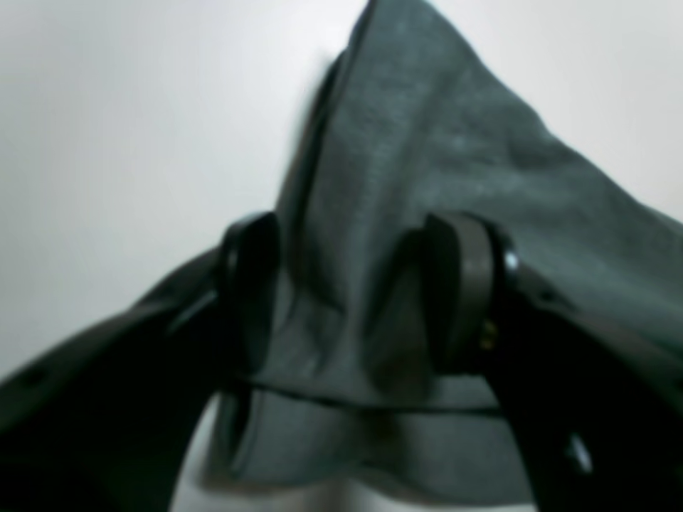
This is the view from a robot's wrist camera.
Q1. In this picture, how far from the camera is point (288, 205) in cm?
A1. 11.5 centimeters

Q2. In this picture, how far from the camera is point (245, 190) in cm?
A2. 12.1 centimeters

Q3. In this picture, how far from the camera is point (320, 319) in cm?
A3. 11.1 centimeters

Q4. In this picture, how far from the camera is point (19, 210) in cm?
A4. 10.5 centimeters

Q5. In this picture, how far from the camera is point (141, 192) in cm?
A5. 11.3 centimeters

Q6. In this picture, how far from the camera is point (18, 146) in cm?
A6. 10.3 centimeters

